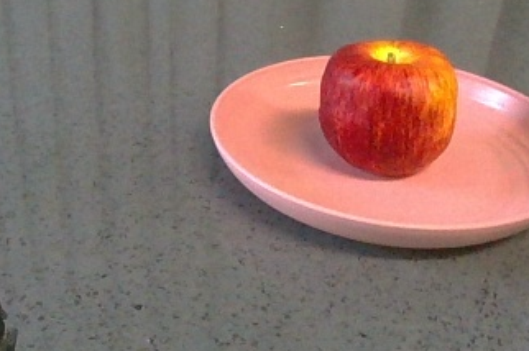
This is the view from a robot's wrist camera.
Given the gripper's current pointing direction, how far ahead of the fingertips is the plate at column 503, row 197? Roughly is fine. -> Still 199 millimeters.
What is the distance that the fingertips are from the apple? Roughly is fine. -> Distance is 231 millimeters.
Tell me the sideways distance I'd have to cover to line up with the plate. Roughly is fine. -> Approximately 141 millimeters to the right.
